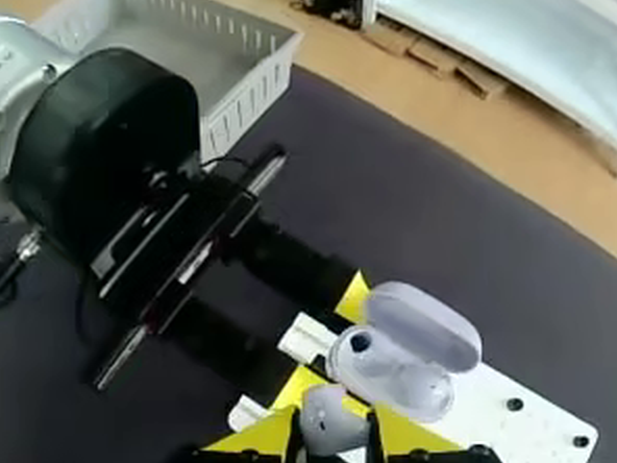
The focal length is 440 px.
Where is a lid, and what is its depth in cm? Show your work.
Position in the image: (401, 309)
Opposite edges: (369, 293), (480, 360)
Span in pixels = √((480 − 369)² + (360 − 293)²) = 130 px
True span ≈ 4.8 cm
Depth = focal length × true span / span in pixels = 440 × 4.8 / 130 = 16.2 cm
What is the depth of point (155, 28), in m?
0.497
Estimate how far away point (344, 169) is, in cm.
42.8
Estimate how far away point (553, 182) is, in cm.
135.3
